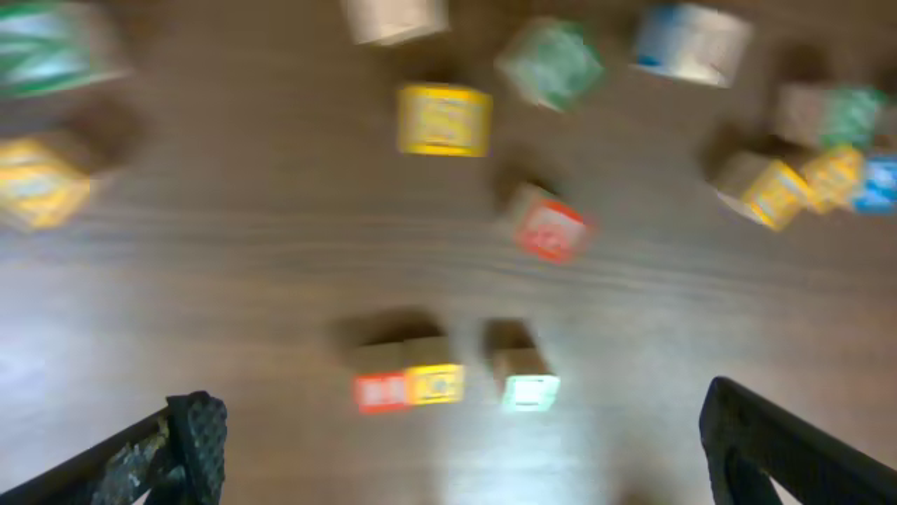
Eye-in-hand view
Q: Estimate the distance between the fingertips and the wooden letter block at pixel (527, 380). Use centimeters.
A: 21.3
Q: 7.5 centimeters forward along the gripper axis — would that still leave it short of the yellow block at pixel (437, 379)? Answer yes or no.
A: Yes.
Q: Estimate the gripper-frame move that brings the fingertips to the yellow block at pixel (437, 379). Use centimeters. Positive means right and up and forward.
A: (-0.6, -12.4, 15.0)
